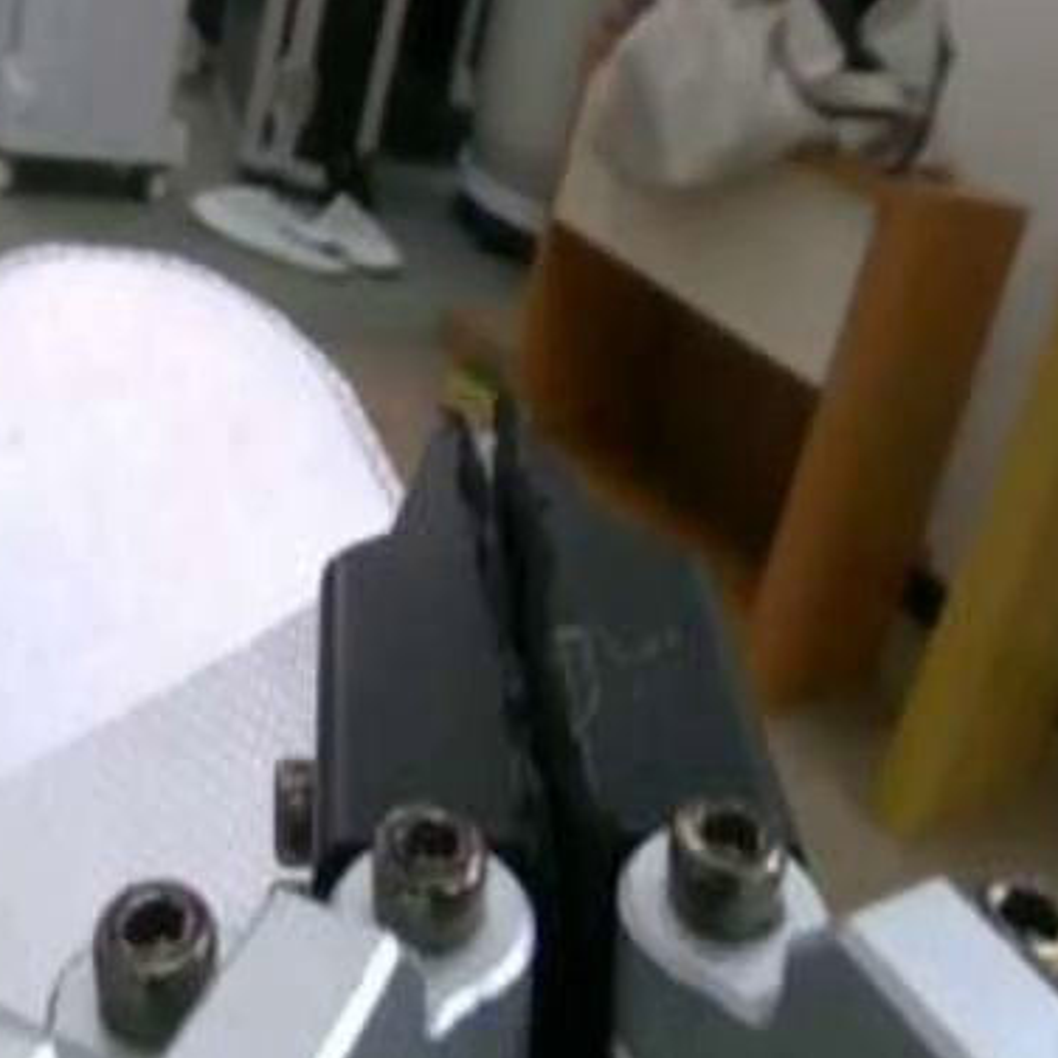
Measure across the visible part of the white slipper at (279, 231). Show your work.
True span ≈ 26.1 cm
Opposite edges: (200, 192), (351, 267)
Span in pixels = √((351 − 200)² + (267 − 192)²) = 169 px
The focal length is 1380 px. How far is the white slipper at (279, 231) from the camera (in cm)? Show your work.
Distance = focal length × true span ÷ span in pixels = 1380 × 26.1 ÷ 169 = 213.1 cm
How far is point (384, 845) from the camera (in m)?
0.087
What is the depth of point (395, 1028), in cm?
7.7
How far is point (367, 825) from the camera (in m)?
0.092
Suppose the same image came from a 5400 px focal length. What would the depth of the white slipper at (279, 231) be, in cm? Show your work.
Distance = focal length × true span ÷ span in pixels = 5400 × 26.1 ÷ 169 = 834.0 cm
